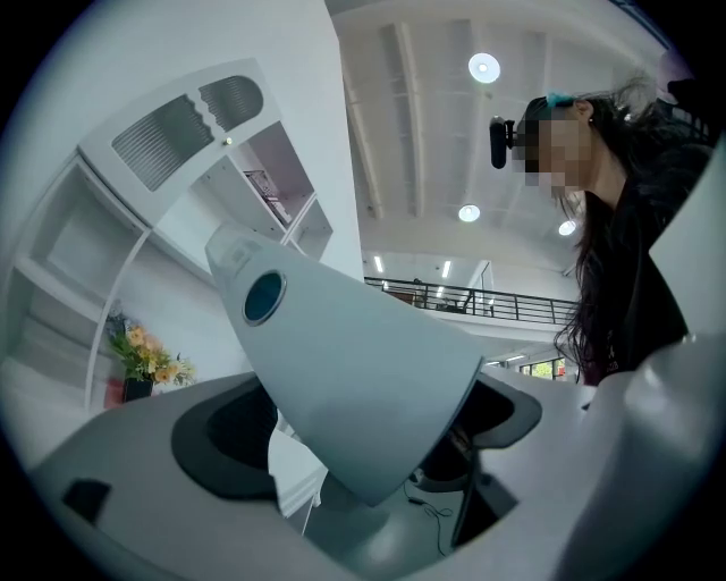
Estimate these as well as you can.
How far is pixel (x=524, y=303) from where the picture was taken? It's roughly 3.60 m from the lens.
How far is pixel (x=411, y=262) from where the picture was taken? It's roughly 6.20 m from the lens.
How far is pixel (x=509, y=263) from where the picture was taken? It's roughly 4.51 m from the lens.
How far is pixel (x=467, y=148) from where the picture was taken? It's roughly 3.18 m from the lens.
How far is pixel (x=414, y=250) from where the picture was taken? It's roughly 5.59 m from the lens.
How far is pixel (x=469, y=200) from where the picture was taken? It's roughly 4.37 m from the lens.
